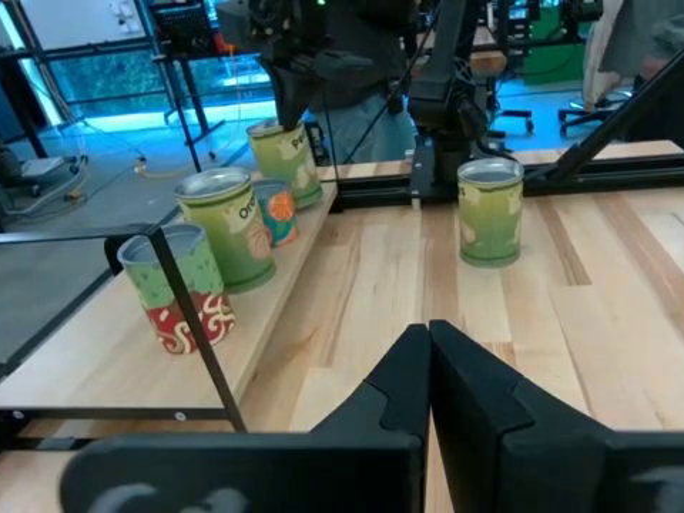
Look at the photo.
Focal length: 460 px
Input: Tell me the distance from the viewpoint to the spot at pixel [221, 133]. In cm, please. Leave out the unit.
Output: 373
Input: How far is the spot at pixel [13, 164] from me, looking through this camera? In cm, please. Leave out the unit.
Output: 340
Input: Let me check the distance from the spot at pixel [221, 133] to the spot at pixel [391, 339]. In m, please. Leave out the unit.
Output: 3.61
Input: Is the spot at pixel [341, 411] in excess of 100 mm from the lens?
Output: no
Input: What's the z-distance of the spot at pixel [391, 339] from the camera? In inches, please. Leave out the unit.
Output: 16
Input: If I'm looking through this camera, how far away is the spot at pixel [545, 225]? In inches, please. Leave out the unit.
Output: 22
